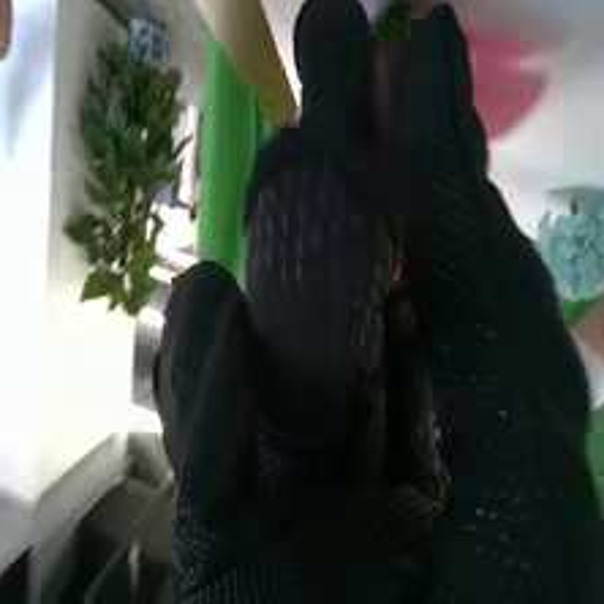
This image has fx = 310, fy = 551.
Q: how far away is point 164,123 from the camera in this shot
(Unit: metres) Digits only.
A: 2.684
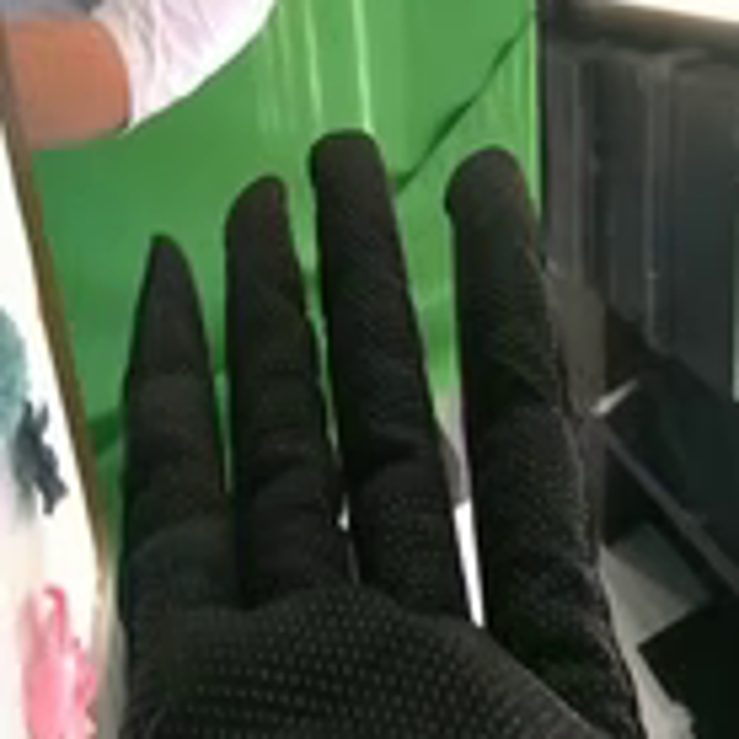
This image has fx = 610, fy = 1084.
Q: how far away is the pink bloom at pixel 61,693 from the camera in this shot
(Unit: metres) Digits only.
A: 0.343
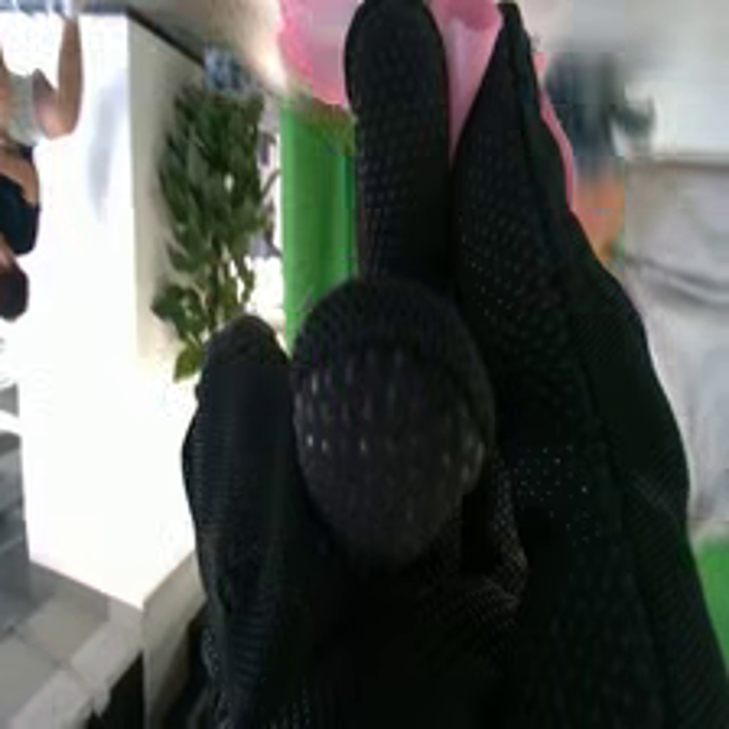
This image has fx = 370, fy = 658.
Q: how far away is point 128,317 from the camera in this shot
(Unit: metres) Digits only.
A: 2.493
